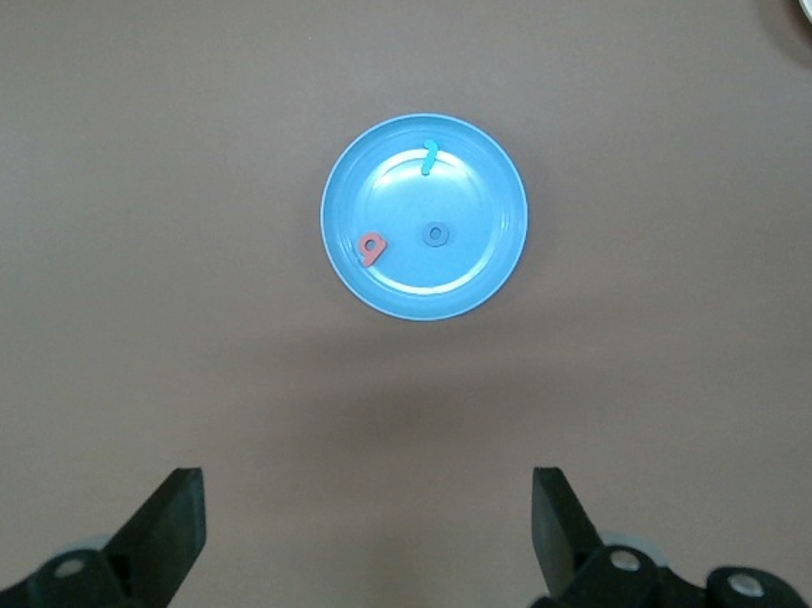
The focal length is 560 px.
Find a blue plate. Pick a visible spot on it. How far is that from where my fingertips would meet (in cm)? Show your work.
Where the fingertips would meet: pixel (370, 479), depth ≈ 16.4 cm
Blue plate: pixel (424, 209), depth ≈ 55.0 cm
Ahead = object depth − fingertip depth = 55.0 − 16.4 = 38.6 cm
Right of the fingertips ≈ 2.9 cm
Down from the fingertips ≈ -12.2 cm
Straight-line distance = √(ahead² + right² + down²) = √(38.6² + 2.9² + (-12.2)²) = 40.6 cm
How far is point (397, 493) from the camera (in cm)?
59.4
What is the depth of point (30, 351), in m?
0.587
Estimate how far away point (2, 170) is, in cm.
56.4
